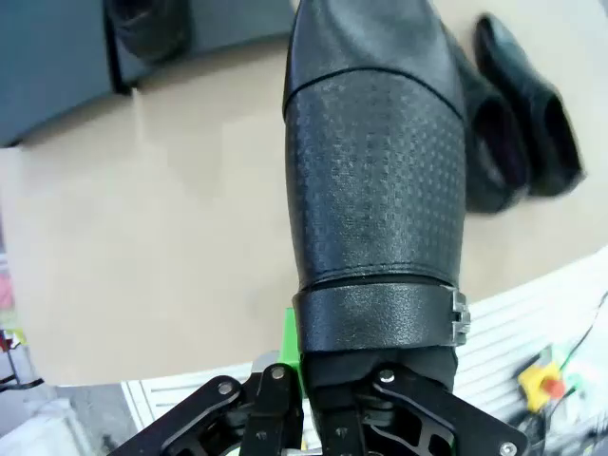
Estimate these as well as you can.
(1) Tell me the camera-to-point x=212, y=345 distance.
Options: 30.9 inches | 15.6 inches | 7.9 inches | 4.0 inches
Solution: 15.6 inches
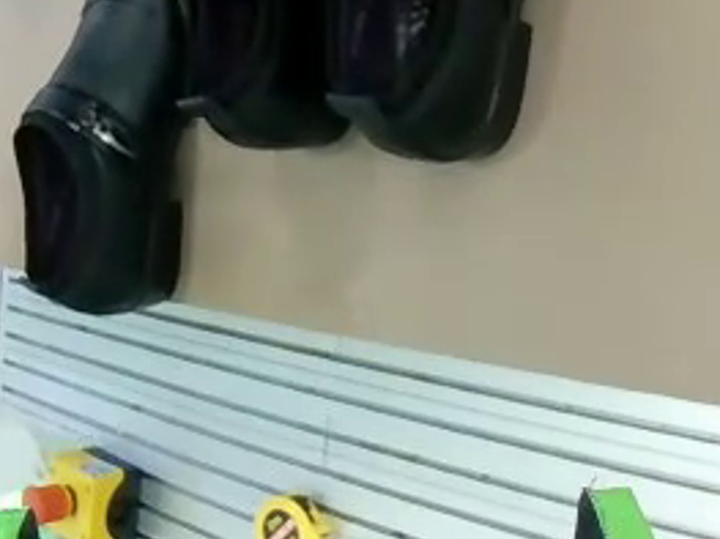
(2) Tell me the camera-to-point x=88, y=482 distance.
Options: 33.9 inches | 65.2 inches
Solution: 33.9 inches
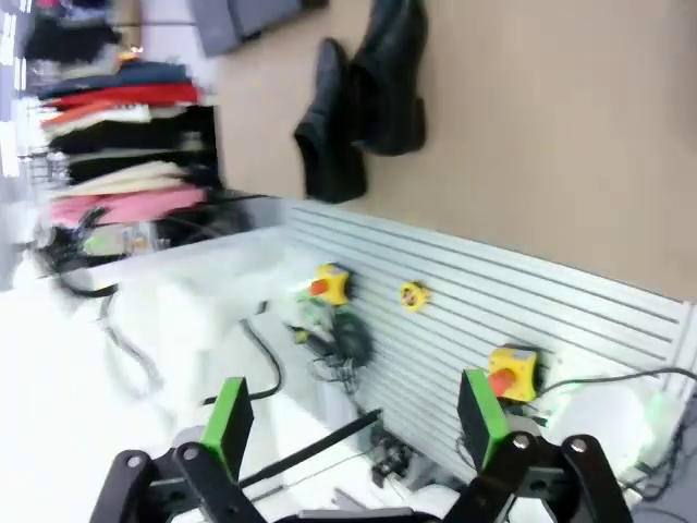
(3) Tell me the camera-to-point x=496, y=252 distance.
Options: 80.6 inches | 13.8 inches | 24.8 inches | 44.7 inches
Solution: 24.8 inches
